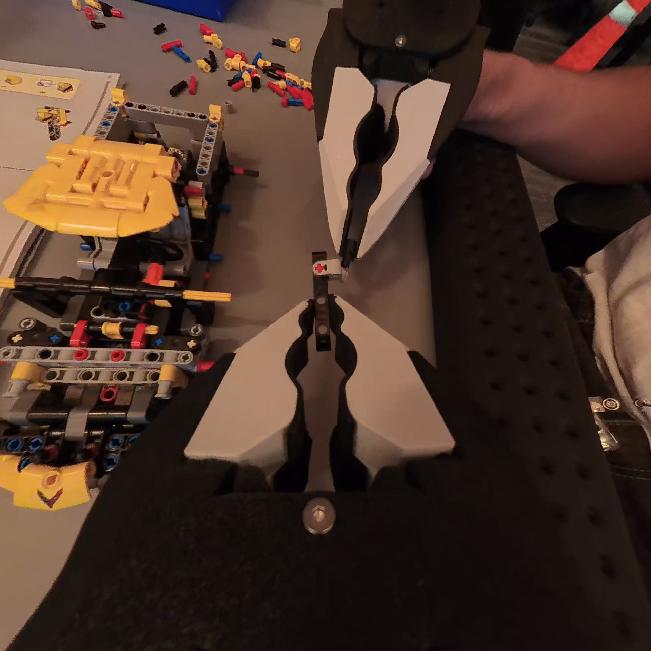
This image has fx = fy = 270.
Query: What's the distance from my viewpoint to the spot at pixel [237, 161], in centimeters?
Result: Depth: 24.2 cm.
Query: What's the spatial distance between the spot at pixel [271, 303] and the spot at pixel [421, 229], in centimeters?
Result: Best guess: 15.0 cm.
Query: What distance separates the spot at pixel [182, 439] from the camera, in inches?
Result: That's 2.6 in.
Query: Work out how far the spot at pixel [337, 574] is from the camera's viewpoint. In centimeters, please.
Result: I'd say 4.3 cm.
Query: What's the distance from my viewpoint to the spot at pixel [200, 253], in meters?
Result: The spot at pixel [200, 253] sits about 0.183 m away.
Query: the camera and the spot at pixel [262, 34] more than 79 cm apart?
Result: no
